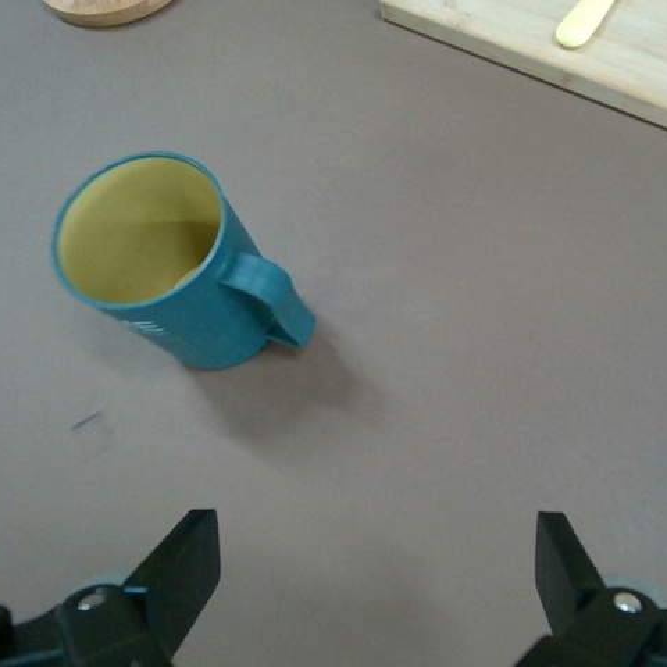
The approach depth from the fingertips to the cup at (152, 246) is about 14.3 centimeters.
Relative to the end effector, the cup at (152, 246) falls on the left.
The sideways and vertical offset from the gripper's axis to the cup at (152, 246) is 13.4 centimeters left and 10.2 centimeters up.
